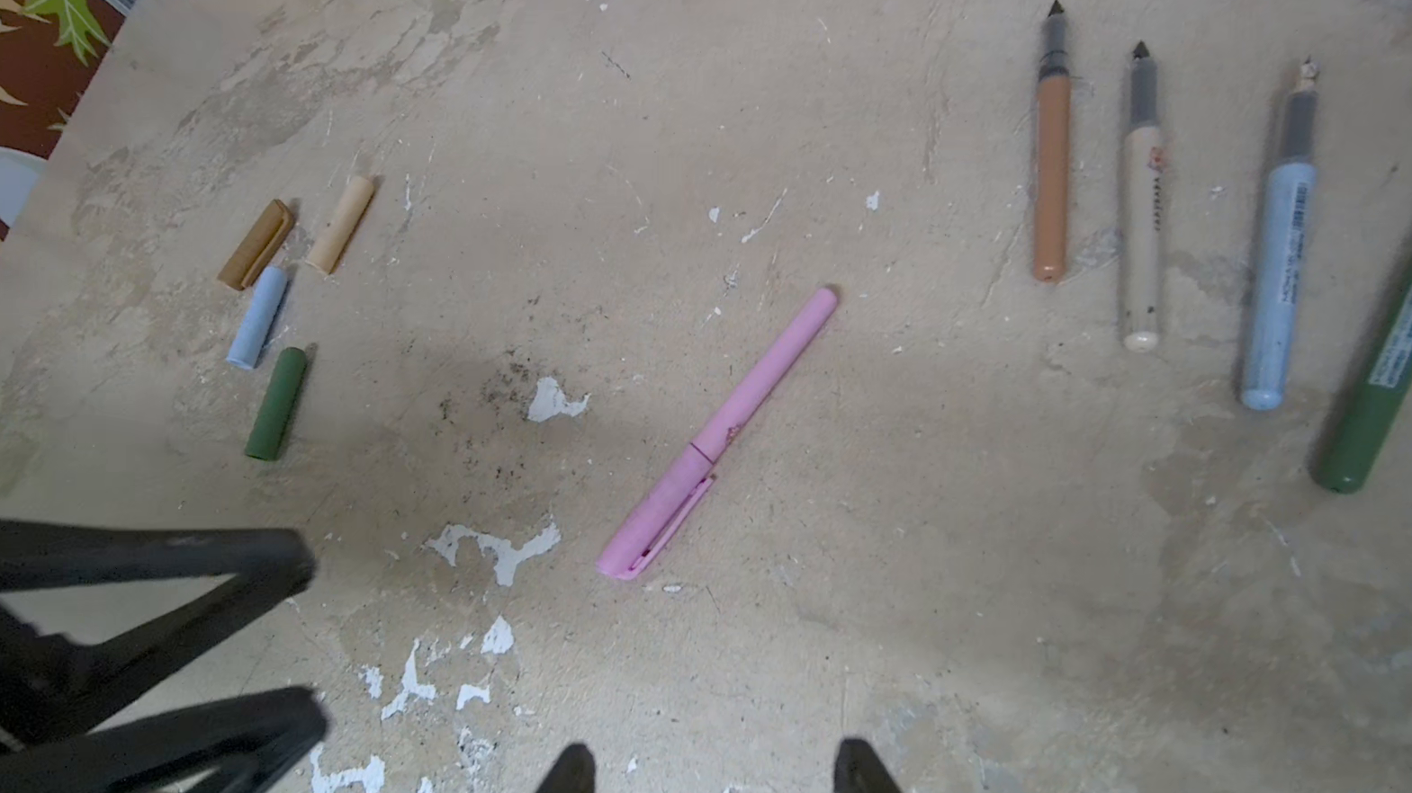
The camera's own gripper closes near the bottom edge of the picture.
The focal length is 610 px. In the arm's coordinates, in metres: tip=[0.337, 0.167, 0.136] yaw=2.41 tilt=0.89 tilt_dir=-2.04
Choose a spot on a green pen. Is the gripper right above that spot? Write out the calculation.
Green pen: pixel (1404, 359)
Where the gripper would land: (818, 731)
Error right in the image ~ 0.179 m
Error up in the image ~ 0.093 m
Image right, in the arm's axes = (cos(yaw), sin(yaw)) = (cos(2.41), sin(2.41)) = (-0.744, 0.668)
Image up, in the arm's axes = (-sin(yaw), cos(yaw)) = (-0.668, -0.744)
Move = error right * image right + error up * image up = 0.179 * (-0.744, 0.668) + 0.093 * (-0.668, -0.744) = (-0.195, 0.050) m
Goal = tip + move = (0.337, 0.167) + (-0.195, 0.050) = (0.142, 0.217) m
Distance to move = sqrt((-0.195)**2 + 0.050**2) = 0.201 m
Lined up (within 0.02 m)? 0.201 >= 0.02, so no
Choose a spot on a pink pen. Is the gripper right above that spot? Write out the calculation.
Pink pen: pixel (666, 505)
Where the gripper would land: (818, 731)
Error right in the image ~ -0.051 m
Error up in the image ~ 0.075 m
Image right, in the arm's axes = (cos(yaw), sin(yaw)) = (cos(2.41), sin(2.41)) = (-0.744, 0.668)
Image up, in the arm's axes = (-sin(yaw), cos(yaw)) = (-0.668, -0.744)
Move = error right * image right + error up * image up = -0.051 * (-0.744, 0.668) + 0.075 * (-0.668, -0.744) = (-0.012, -0.090) m
Goal = tip + move = (0.337, 0.167) + (-0.012, -0.090) = (0.325, 0.077) m
Distance to move = sqrt((-0.012)**2 + (-0.090)**2) = 0.091 m
Lined up (within 0.02 m)? 0.091 >= 0.02, so no
